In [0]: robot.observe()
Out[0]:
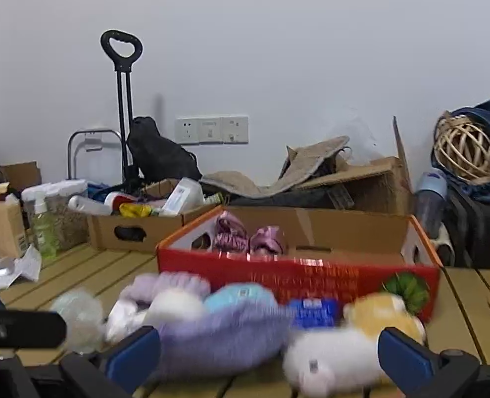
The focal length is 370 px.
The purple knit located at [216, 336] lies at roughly 25.5 centimetres from the camera.
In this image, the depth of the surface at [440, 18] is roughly 92.2 centimetres.
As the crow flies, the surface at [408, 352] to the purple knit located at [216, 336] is 17.3 centimetres.
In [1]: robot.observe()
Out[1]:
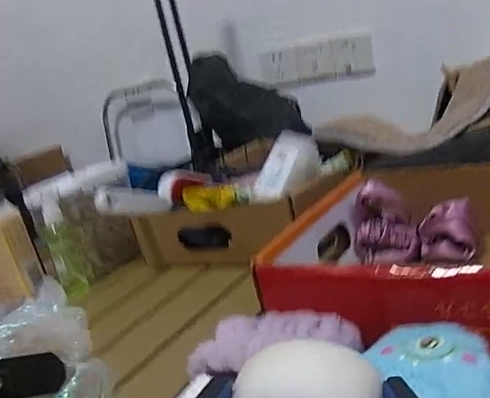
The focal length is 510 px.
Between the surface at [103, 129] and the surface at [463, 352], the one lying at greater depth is the surface at [103, 129].
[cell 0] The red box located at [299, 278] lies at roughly 38.1 centimetres from the camera.
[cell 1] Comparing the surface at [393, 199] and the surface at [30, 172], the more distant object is the surface at [30, 172].
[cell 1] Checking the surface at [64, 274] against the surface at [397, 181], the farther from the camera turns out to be the surface at [64, 274].
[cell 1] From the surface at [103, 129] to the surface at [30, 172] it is 33.9 centimetres.
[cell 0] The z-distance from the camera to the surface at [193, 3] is 115.3 centimetres.
